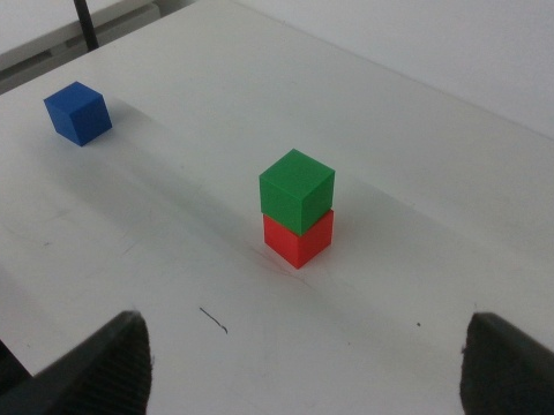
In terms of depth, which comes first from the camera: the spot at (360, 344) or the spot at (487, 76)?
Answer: the spot at (360, 344)
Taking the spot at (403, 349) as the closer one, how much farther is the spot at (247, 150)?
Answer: 16.7 cm
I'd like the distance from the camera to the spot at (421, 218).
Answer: 57.0 cm
